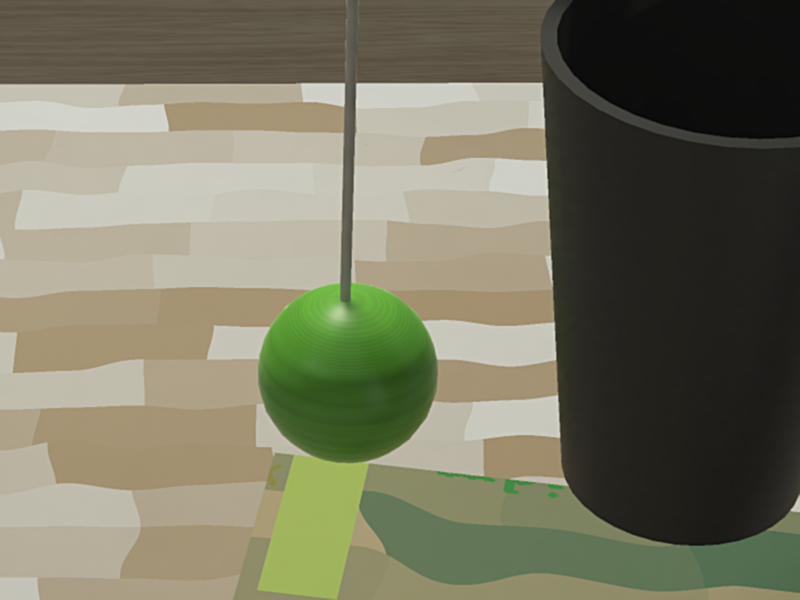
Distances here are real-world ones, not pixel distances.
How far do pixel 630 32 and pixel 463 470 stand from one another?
24.8 cm

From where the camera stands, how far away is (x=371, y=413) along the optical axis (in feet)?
1.798

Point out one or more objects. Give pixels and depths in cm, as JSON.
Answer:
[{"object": "ball", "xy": [348, 373], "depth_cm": 54.5}]

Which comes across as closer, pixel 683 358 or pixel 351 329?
pixel 683 358

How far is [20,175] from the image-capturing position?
33.05 inches

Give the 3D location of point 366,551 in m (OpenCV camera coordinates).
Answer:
(-0.009, 0.068, 0.693)

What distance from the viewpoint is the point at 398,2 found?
7.891ft

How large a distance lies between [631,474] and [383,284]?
304mm

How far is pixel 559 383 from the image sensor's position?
20.05 inches

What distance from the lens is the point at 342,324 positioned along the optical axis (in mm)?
549

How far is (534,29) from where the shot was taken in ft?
7.782

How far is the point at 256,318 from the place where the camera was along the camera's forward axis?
779 millimetres

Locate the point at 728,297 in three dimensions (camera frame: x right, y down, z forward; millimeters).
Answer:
(59, 0, 463)

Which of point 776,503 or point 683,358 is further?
point 776,503

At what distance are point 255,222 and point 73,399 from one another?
0.106m

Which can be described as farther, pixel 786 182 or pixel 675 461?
pixel 675 461

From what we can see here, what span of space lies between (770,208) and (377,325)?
0.124 m

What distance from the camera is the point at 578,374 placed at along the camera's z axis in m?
0.495
